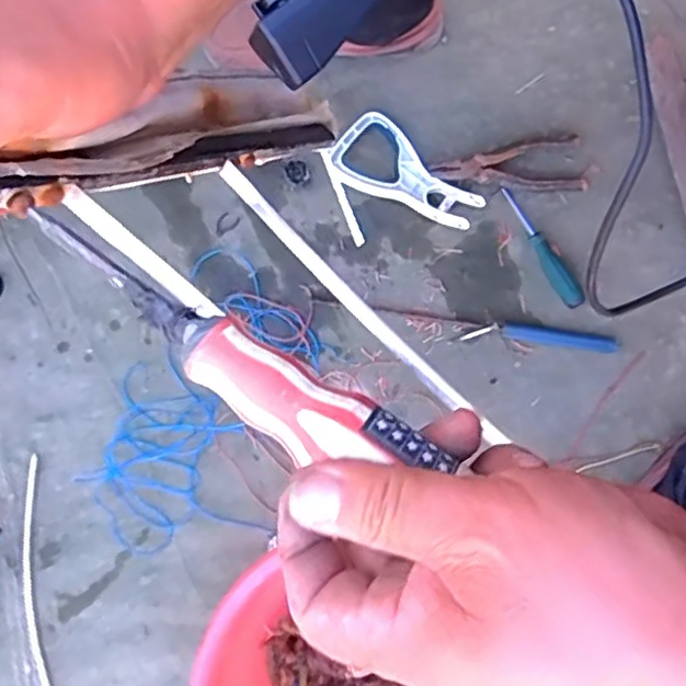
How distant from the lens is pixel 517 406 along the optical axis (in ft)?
2.306

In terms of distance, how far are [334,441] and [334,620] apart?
0.053 meters

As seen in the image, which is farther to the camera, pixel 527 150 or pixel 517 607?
pixel 527 150

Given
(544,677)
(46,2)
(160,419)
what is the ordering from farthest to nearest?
1. (160,419)
2. (46,2)
3. (544,677)

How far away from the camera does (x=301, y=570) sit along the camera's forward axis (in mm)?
240

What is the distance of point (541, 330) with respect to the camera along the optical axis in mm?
695

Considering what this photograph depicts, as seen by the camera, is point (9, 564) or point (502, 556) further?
point (9, 564)

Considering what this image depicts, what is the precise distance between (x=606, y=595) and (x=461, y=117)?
0.637m

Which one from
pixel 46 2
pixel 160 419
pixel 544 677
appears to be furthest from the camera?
pixel 160 419

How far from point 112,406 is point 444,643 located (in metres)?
0.597

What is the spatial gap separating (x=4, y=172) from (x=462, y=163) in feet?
1.719

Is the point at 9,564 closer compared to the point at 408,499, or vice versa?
the point at 408,499

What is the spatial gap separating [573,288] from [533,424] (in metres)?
0.144

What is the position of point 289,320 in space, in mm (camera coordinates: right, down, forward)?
(-51, -27, 724)

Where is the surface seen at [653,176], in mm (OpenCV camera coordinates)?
(341, -182, 708)

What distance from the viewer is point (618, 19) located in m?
0.727

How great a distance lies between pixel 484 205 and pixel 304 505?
562 mm

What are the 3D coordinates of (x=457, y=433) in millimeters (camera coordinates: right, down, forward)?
(41, 30, 240)

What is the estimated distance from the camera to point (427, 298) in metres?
0.718

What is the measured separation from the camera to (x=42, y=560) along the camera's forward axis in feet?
2.337

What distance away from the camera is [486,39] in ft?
2.433

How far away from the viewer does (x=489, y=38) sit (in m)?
0.742

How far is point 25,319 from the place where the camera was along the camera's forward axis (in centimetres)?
73.6
